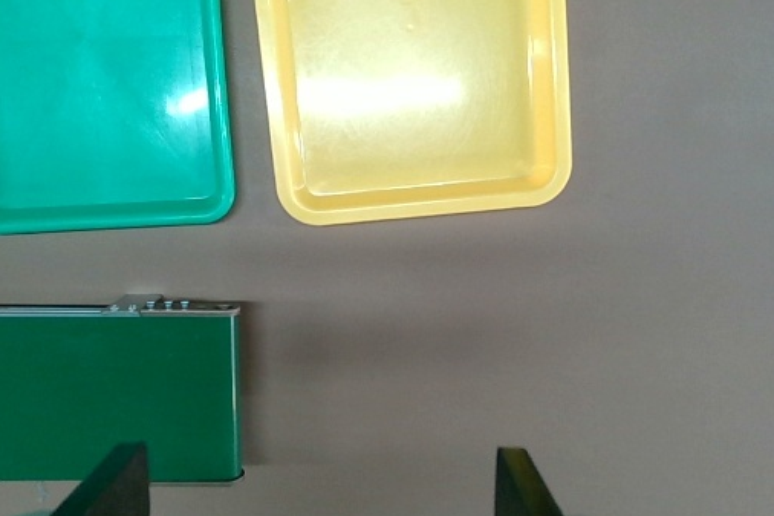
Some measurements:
forward distance from the gripper tips along the gripper's pointing direction to the yellow tray seen at (410, 46): 395mm
the yellow tray seen at (410, 46) sideways correction: right: 54mm
wrist frame vert delta from the gripper axis to the yellow tray seen at (410, 46): up: 195mm
